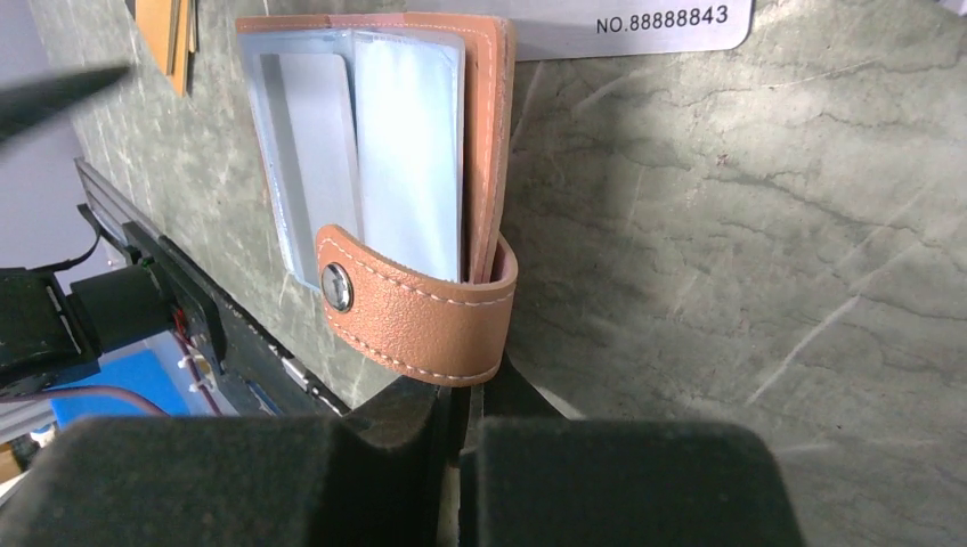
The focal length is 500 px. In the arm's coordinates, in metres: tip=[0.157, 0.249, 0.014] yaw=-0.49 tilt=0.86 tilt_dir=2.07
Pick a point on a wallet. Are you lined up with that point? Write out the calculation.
Wallet: pixel (424, 324)
Where the gripper would land if lowered straight down: (487, 325)
Offset right in the image ≈ 0.030 m (measured parallel to the ground, though from here the point appears left of the landing spot)
Offset up in the image ≈ 0.034 m
Image right, in the arm's axes = (cos(yaw), sin(yaw)) = (cos(-0.49), sin(-0.49)) = (0.882, -0.471)
Image up, in the arm's axes = (-sin(yaw), cos(yaw)) = (0.471, 0.882)
Move = offset right · image right + offset up · image up = 0.030 · (0.882, -0.471) + 0.034 · (0.471, 0.882) = (0.042, 0.016) m
Goal = tip + move = (0.157, 0.249) + (0.042, 0.016) = (0.199, 0.265) m
Length of the move = √(0.042² + 0.016²) = 0.045 m
Lined up (within 0.02 m)? 0.045 ≥ 0.02, so no
